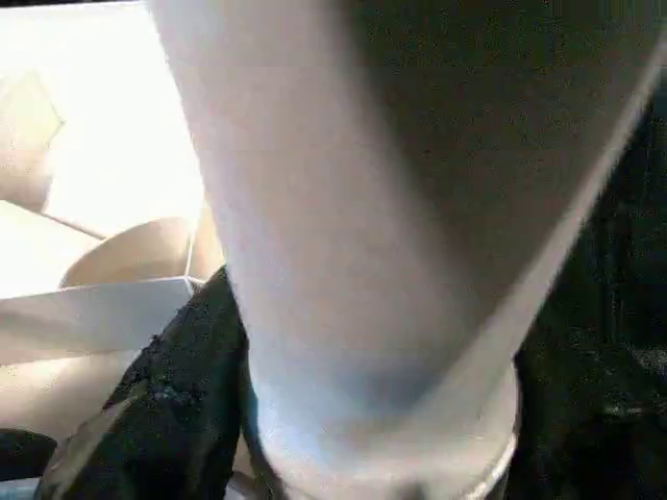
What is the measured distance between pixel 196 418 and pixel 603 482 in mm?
68

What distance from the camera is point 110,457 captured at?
6.2cm

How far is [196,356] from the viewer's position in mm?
79

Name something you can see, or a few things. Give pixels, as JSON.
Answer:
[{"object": "leg", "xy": [343, 207]}]

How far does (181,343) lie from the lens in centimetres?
8.1

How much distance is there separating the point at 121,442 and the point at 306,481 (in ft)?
0.12

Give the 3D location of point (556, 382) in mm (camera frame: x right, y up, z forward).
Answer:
(41, -24, 75)

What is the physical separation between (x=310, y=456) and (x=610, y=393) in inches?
2.22

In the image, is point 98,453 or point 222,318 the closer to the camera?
point 98,453

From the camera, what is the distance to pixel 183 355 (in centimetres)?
7.9

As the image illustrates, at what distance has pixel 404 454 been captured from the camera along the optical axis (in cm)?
7.8

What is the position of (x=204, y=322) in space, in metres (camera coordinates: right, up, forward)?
(-0.027, -0.014, 0.085)

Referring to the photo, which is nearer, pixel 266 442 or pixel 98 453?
pixel 98 453

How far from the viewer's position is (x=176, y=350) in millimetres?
80

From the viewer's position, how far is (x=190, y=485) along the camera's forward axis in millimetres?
68

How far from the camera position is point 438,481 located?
79 mm

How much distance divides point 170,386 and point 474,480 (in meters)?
0.06
